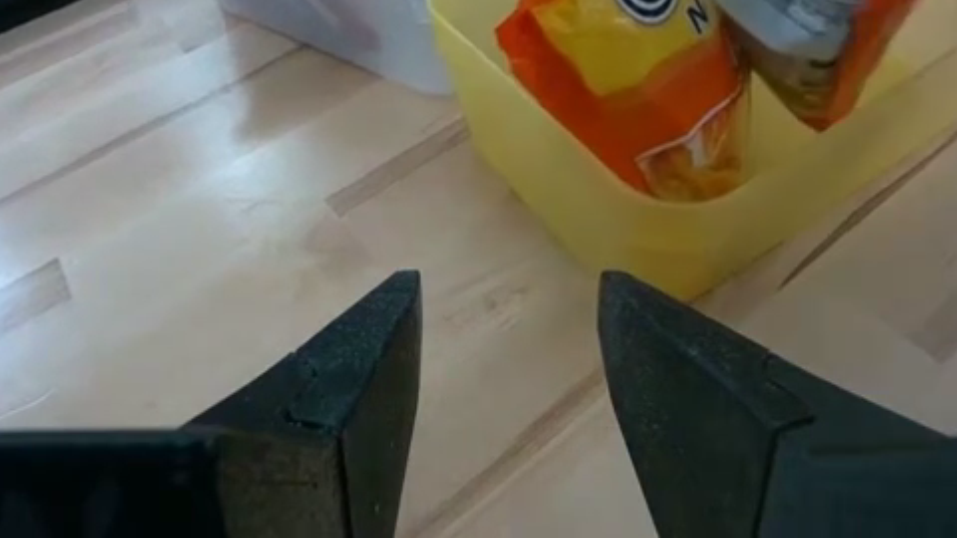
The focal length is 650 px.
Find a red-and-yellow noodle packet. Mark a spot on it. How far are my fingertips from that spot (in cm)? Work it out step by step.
Where the fingertips would meet: pixel (512, 298), depth ≈ 11.0 cm
Red-and-yellow noodle packet: pixel (613, 38), depth ≈ 16.3 cm
Ahead = object depth - fingertip depth = 16.3 - 11.0 = 5.3 cm
Right of the fingertips ≈ 3.1 cm
Down from the fingertips ≈ -5.6 cm
Straight-line distance = √(ahead² + right² + down²) = √(5.3² + 3.1² + (-5.6)²) = 8.3 cm
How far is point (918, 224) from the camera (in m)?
0.214
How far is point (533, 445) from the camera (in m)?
0.183
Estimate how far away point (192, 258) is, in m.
0.241
